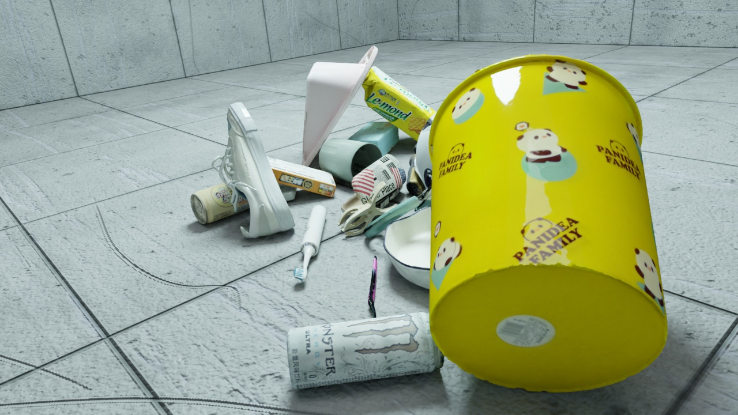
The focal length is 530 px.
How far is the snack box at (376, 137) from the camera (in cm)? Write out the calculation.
Endpoints: (348, 138), (398, 128)
Physical span ≈ 11.6 cm
Span in pixels = √((398 - 348)² + (138 - 128)²) = 51 px
Distance = focal length × physical span / span in pixels = 530 × 11.6 / 51 = 120.5 cm
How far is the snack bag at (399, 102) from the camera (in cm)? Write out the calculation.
Endpoints: (364, 80), (425, 125)
Physical span ≈ 17.5 cm
Span in pixels = √((425 - 364)² + (125 - 80)²) = 76 px
Distance = focal length × physical span / span in pixels = 530 × 17.5 / 76 = 122.0 cm
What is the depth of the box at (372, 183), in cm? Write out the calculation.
Endpoints: (358, 200), (403, 169)
Physical span ≈ 9.5 cm
Span in pixels = √((403 - 358)² + (200 - 169)²) = 55 px
Distance = focal length × physical span / span in pixels = 530 × 9.5 / 55 = 91.5 cm
